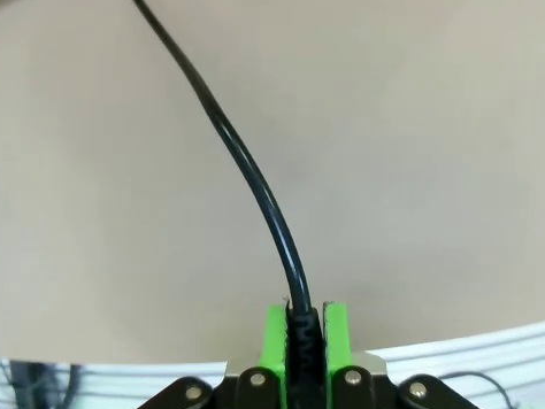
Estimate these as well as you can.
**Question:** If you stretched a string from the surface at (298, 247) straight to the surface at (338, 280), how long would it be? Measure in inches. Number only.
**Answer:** 1.5

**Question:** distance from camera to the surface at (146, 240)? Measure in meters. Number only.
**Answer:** 0.331

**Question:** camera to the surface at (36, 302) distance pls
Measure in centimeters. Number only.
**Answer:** 34.3

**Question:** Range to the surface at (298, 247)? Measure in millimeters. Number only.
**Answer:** 310

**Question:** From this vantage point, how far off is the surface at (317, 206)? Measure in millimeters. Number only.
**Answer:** 311

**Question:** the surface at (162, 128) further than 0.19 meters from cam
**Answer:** Yes.

